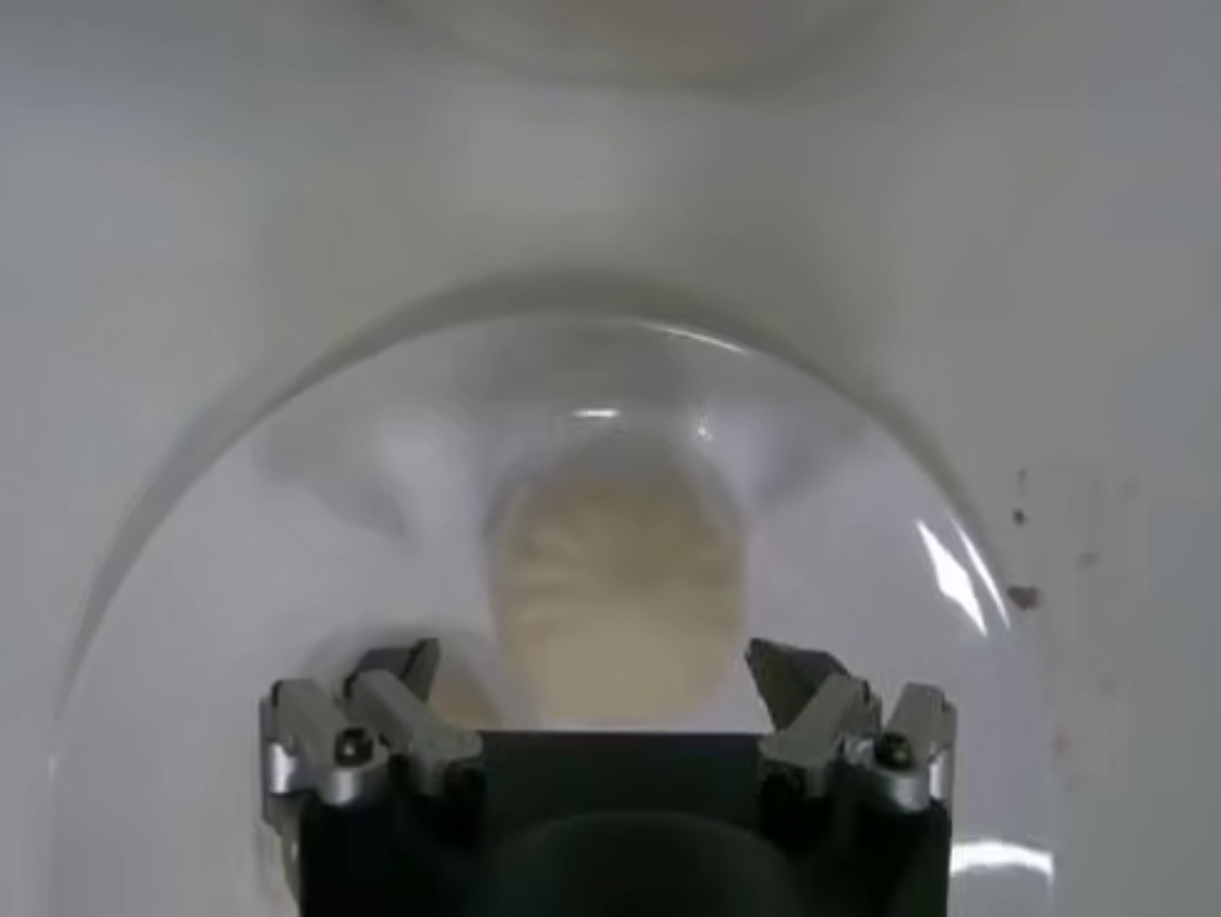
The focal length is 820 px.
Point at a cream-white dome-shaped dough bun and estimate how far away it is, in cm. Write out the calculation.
Pixel: (619, 586)
Opposite edges: (494, 589), (738, 589)
Size in pixels = 738 − 494 = 244 px
Actual size ≈ 8.3 cm
Distance from the camera = focal length × actual size ÷ size in pixels = 820 × 8.3 ÷ 244 = 27.9 cm
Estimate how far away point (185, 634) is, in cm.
24.9
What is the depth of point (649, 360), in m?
0.269
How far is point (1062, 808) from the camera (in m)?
0.296
